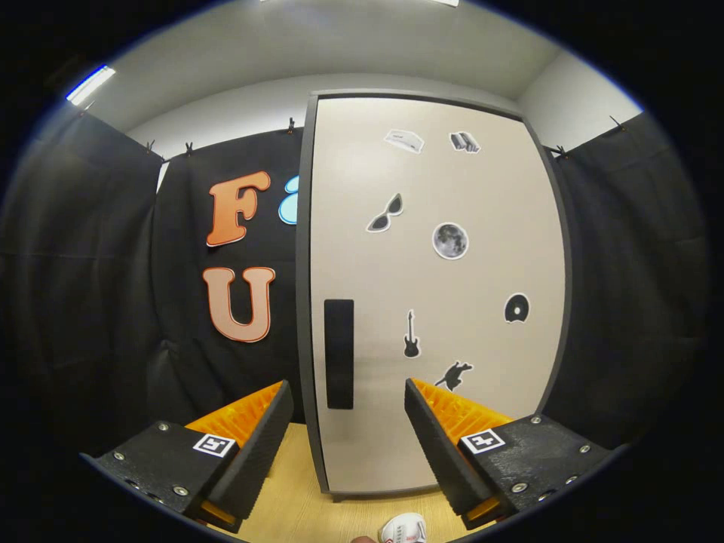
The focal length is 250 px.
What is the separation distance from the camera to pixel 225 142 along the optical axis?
0.854 m

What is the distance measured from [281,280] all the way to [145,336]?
2.071ft

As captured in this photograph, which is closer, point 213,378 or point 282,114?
point 213,378

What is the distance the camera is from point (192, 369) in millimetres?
743

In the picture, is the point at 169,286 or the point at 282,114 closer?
the point at 169,286

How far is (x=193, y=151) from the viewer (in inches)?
33.41

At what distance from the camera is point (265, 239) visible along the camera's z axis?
0.803 meters

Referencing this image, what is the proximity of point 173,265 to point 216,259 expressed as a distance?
21.5 centimetres

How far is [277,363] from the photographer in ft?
2.514

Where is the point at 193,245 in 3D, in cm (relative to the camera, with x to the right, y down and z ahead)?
(-66.1, -12.6, 80.9)

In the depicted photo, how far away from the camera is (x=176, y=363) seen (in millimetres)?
720

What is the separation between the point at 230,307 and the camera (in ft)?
2.581

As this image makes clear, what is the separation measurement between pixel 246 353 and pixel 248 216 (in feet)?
1.878

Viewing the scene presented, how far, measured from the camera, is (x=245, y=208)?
81.7 centimetres

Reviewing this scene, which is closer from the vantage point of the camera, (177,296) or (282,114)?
(177,296)

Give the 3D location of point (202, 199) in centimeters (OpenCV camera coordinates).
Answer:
(-64.9, -35.0, 82.5)

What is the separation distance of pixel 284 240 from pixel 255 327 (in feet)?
1.185
